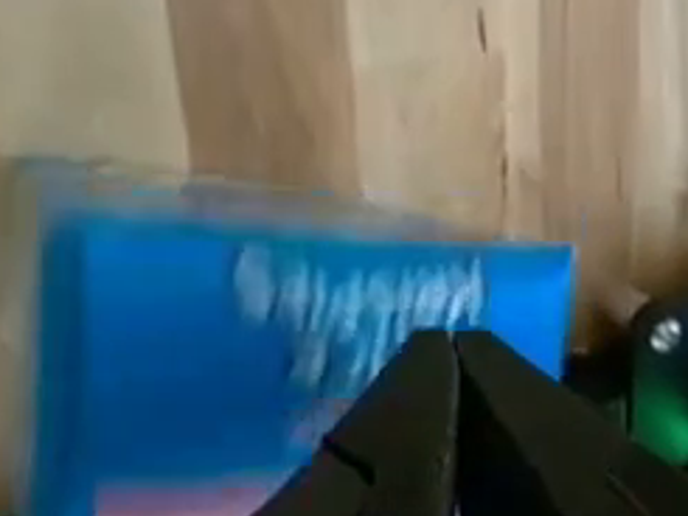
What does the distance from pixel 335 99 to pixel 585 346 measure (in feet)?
0.387

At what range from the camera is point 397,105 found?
9.46 inches

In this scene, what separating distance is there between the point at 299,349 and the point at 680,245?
209 mm

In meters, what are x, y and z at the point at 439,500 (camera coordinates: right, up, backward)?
(0.007, -0.017, -0.066)

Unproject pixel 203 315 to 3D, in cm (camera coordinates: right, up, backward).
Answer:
(-1.7, -0.7, -11.3)

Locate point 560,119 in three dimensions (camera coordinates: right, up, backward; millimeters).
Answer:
(62, 40, -259)

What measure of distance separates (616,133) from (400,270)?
170mm

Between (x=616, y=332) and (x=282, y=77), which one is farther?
(x=616, y=332)

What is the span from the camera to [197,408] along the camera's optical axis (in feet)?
0.380

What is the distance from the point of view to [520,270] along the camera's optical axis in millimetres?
125

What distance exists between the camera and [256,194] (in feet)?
0.763

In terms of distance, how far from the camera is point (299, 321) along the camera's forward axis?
0.116 meters

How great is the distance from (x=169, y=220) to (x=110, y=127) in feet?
0.372

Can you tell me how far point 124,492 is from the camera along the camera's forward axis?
0.117 m

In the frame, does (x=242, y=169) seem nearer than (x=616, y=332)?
Yes

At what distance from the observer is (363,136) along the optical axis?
0.788ft

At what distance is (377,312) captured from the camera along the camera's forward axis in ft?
0.390

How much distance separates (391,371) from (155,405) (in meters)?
0.037

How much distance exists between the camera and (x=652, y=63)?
0.264 metres

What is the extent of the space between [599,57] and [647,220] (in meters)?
0.057
